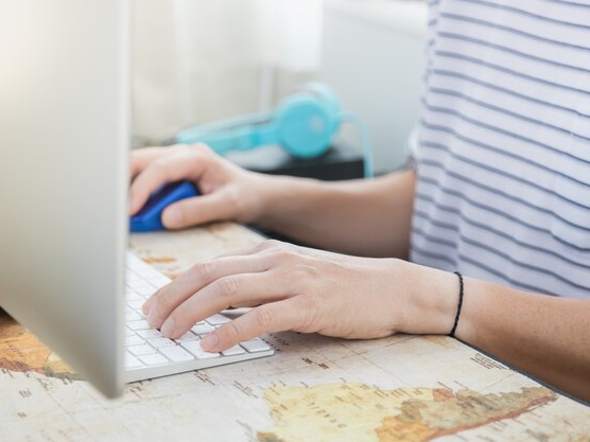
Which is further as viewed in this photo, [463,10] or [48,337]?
[463,10]

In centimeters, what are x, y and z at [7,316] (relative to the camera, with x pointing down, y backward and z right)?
(9, -88, -27)

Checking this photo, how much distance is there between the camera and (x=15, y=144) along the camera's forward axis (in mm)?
666

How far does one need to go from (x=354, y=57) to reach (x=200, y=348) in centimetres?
136

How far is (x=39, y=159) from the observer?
637mm

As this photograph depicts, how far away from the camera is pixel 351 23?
2.06 metres

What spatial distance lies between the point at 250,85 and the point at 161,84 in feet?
0.74

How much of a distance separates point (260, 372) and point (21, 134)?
285 millimetres

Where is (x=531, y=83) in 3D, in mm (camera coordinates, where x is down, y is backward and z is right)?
(-171, -1180, 292)

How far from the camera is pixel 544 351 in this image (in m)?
0.91

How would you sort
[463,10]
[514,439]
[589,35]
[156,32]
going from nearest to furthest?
[514,439]
[589,35]
[463,10]
[156,32]

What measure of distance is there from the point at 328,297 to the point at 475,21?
584 millimetres

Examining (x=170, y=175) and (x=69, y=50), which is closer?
(x=69, y=50)

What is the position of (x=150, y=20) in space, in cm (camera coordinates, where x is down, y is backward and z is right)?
(-41, -196, -30)

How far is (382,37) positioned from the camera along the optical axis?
1.97m

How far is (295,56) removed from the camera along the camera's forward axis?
6.56ft

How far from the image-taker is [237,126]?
1651 mm

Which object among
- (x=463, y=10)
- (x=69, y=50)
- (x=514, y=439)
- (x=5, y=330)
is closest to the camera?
(x=69, y=50)

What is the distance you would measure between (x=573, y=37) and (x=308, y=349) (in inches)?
20.8

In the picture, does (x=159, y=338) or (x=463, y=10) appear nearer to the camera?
(x=159, y=338)

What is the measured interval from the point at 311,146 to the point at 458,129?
346 millimetres

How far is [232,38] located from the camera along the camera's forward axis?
6.72ft

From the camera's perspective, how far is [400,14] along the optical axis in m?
1.95
